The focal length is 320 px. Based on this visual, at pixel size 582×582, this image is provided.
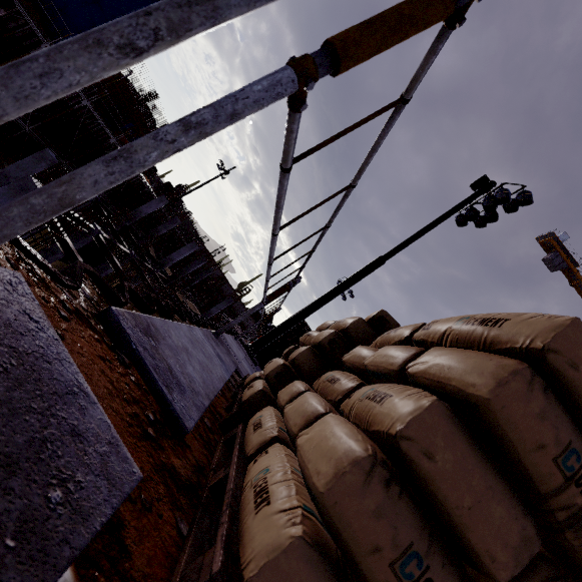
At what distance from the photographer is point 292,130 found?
0.81m

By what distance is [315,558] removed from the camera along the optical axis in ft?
2.10

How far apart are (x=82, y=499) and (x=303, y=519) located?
0.43 metres

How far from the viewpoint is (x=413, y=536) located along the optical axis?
65cm

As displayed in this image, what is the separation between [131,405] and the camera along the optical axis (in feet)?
3.55

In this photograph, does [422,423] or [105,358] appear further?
[105,358]

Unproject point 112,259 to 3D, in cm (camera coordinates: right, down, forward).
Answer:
(-957, -167, 1730)

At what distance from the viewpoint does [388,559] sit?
0.63 meters

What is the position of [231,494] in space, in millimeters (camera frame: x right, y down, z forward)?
(-178, 613, 982)

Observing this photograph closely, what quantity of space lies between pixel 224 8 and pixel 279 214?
0.90 m

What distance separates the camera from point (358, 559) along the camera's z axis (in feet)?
2.12

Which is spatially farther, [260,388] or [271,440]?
[260,388]

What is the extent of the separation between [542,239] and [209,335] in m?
64.0

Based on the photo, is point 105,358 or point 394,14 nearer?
point 394,14

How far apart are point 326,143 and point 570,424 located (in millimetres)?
975

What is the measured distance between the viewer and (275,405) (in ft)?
6.68

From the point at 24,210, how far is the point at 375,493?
0.83 metres

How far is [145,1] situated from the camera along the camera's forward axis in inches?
864

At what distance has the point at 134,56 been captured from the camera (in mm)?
441

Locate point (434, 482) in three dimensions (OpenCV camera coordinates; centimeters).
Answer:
(30, 40, 68)

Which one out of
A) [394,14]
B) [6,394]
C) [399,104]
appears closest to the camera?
[6,394]

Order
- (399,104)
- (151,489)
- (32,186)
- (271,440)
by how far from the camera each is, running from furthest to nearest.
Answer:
1. (32,186)
2. (271,440)
3. (399,104)
4. (151,489)

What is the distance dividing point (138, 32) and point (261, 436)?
131 cm
